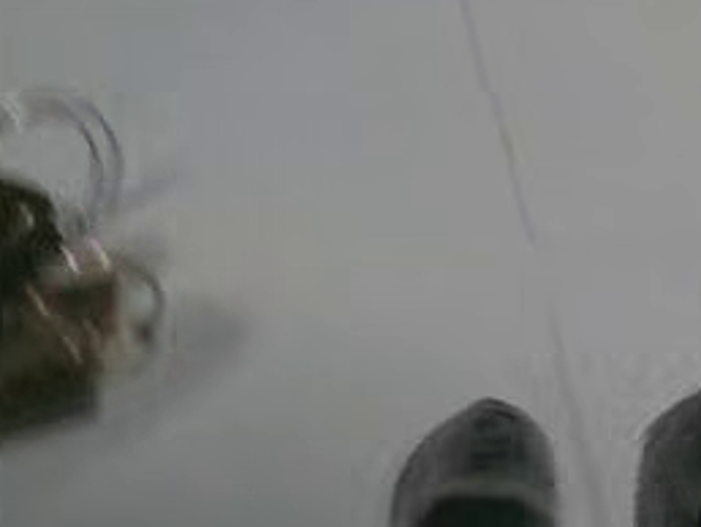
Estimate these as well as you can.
**Question:** Between the point at <446, 77> and the point at <186, 525>, what's closest to the camera?
**Answer:** the point at <186, 525>

**Question:** Say the depth of the point at <623, 376>. (Unit: inches)
**Answer:** about 5.9 in

**Question:** in the picture how much farther away the point at <449, 50> is than the point at <308, 218>
(Unit: inches)
**Answer:** about 1.5 in

**Question:** depth of the point at <400, 123>
(Unit: inches)
**Answer:** about 8.4 in

